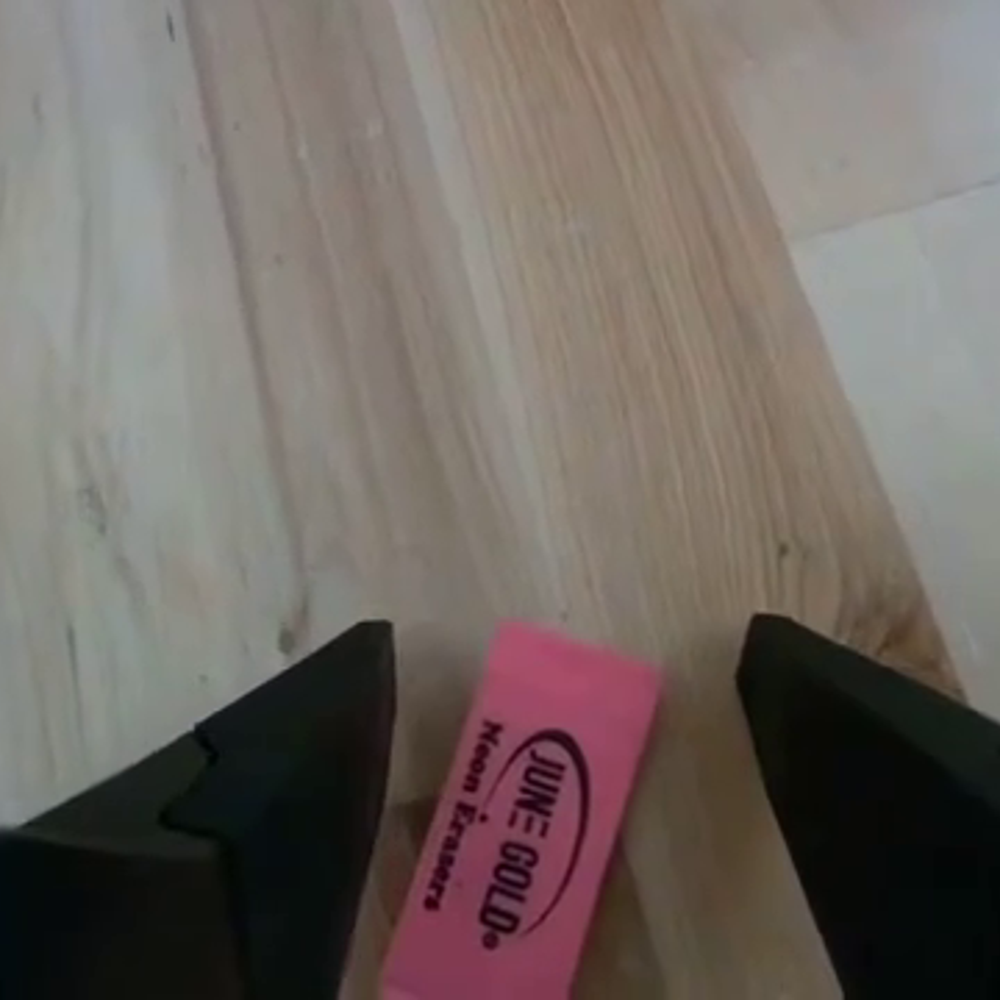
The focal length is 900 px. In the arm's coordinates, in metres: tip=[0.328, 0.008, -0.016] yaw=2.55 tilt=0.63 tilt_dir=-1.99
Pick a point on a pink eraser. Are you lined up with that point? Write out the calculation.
Pink eraser: pixel (523, 815)
Going straight down, the gripper lands at: (578, 666)
Error right in the image: about -0.006 m
Error up in the image: about -0.016 m
Image right, in the arm's axes = (cos(yaw), sin(yaw)) = (cos(2.55), sin(2.55)) = (-0.830, 0.558)
Image up, in the arm's axes = (-sin(yaw), cos(yaw)) = (-0.558, -0.830)
Move = error right * image right + error up * image up = -0.006 * (-0.830, 0.558) + (-0.016) * (-0.558, -0.830) = (0.014, 0.010) m
Target = tip + move = (0.328, 0.008) + (0.014, 0.010) = (0.342, 0.018) m
Length of the move = sqrt(0.014^2 + 0.010^2) = 0.017 m
Lined up (within 0.02 m)? 0.017 < 0.02, so yes
